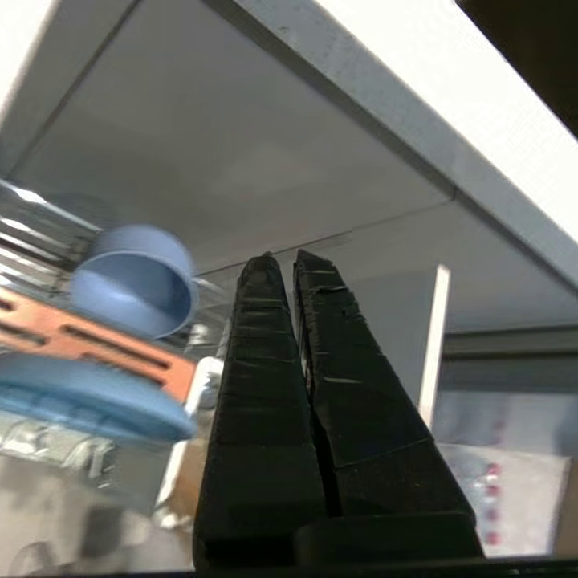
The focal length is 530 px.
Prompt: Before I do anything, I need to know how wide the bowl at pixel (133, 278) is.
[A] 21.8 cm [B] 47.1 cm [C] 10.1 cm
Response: C

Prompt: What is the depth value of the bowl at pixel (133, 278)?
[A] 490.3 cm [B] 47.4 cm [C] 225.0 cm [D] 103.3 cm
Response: B

